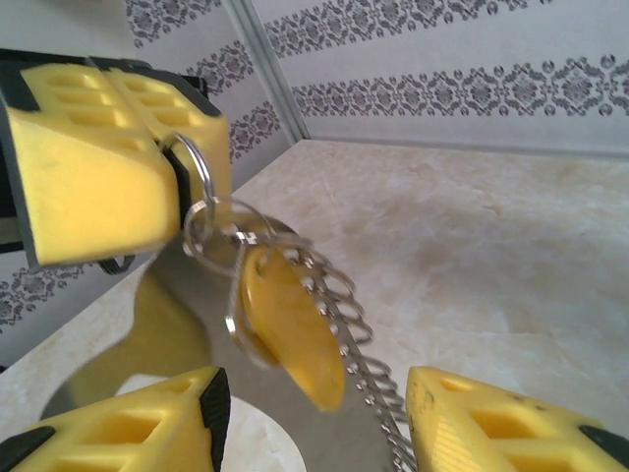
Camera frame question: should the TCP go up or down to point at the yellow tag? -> up
